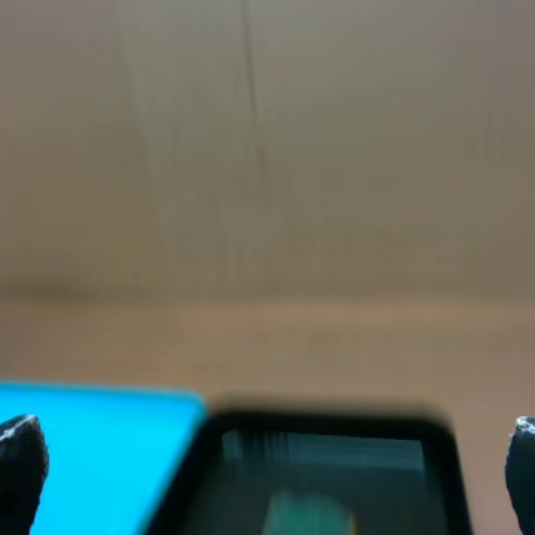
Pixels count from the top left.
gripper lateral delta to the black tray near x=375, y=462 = right by 8cm
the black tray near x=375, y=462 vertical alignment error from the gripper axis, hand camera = down by 21cm
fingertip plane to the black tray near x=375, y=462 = 20cm
